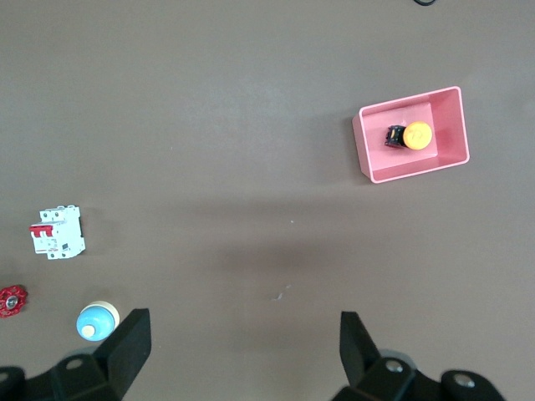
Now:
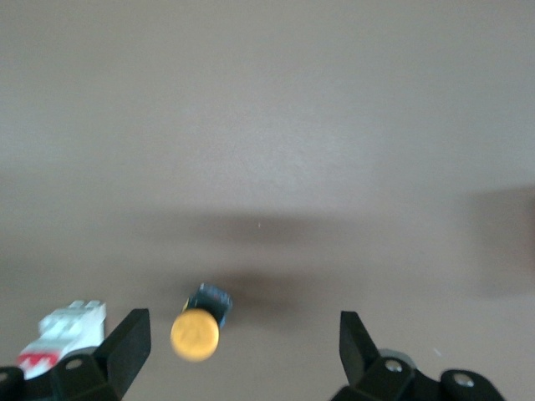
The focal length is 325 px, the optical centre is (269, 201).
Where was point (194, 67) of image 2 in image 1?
[117, 46]
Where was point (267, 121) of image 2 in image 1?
[168, 80]
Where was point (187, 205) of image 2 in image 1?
[124, 138]
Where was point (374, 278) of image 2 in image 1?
[246, 177]
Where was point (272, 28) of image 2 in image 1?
[166, 17]
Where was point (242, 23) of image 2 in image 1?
[145, 15]
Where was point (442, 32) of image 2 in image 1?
[276, 12]
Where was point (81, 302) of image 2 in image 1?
[64, 205]
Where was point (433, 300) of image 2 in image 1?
[285, 188]
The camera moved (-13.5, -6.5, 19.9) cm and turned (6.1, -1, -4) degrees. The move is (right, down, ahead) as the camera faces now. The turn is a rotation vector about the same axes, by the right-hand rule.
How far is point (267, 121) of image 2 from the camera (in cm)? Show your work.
Match in image 1: (168, 80)
Lens distortion: small
With the camera's turn undone = (168, 80) rotated by (-6.1, 1, 4) degrees = (185, 112)
Parallax in x = 185 − 267 = -82 px
Pixels from centre = 185 − 269 = -84 px
Depth = (focal length × move right − pixels from centre × move ahead) / parallax = (325 × (-13.5) − (-84) × 19.9) / (-82) = (-4387.5 − (-1671.6)) / (-82) = -2715.9 / (-82) = 33.1 cm
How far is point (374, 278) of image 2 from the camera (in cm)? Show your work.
Match in image 1: (246, 177)
Lens distortion: small
With the camera's turn undone = (246, 177) rotated by (-6.1, 1, 4) degrees = (252, 210)
Parallax in x = 252 − 374 = -122 px
Pixels from centre = 252 − 269 = -17 px
Depth = (focal length × move right − pixels from centre × move ahead) / parallax = (325 × (-13.5) − (-17) × 19.9) / (-122) = (-4387.5 − (-338.3)) / (-122) = -4049.2 / (-122) = 33.2 cm
